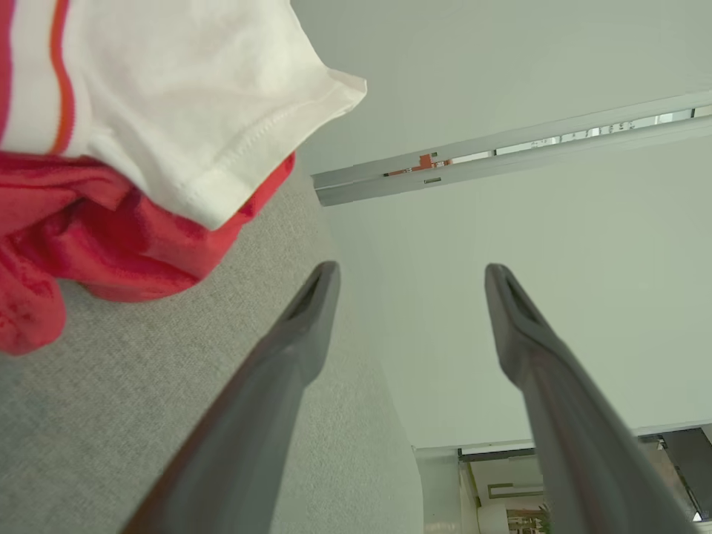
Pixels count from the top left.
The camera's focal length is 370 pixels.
What's the depth to the point at column 411, row 156? I need it in millimetres. Spell it out. seven hundred twelve millimetres
70 millimetres — is the point at column 166, row 253 closer than that to the camera? no
Depth of the point at column 582, row 237 from the viewer? I need it in millimetres. Spell it out. seven hundred thirty-five millimetres
The point at column 368, row 270 or the point at column 331, row 52: which one is farther away from the camera? the point at column 368, row 270
So how far away from us is the point at column 230, row 53 in this picture? I need it in millimetres. Spell it out. one hundred forty-seven millimetres
how far away is the point at column 425, row 89 from the camera in this shot
I need it in millimetres. Spell it out. six hundred forty-three millimetres
